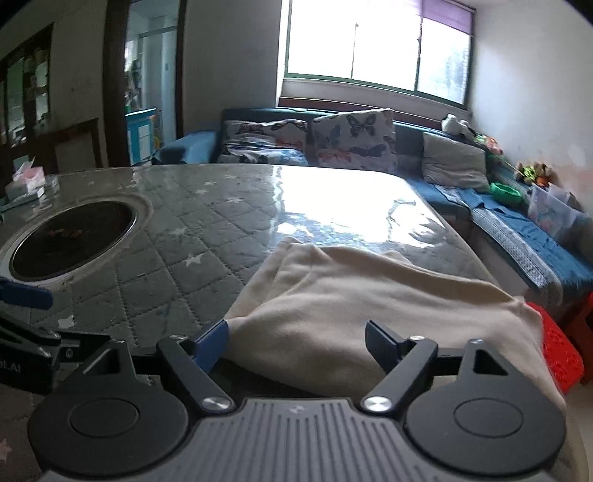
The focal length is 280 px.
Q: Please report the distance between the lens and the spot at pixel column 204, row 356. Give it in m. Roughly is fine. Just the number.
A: 0.10
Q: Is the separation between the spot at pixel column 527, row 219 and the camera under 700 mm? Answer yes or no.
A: No.
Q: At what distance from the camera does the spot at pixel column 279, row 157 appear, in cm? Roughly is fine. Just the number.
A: 172
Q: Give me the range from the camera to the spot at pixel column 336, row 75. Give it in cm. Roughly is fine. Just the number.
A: 243
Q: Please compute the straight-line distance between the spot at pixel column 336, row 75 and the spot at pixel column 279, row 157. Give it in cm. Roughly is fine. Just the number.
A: 154
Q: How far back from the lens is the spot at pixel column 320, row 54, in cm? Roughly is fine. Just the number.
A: 230
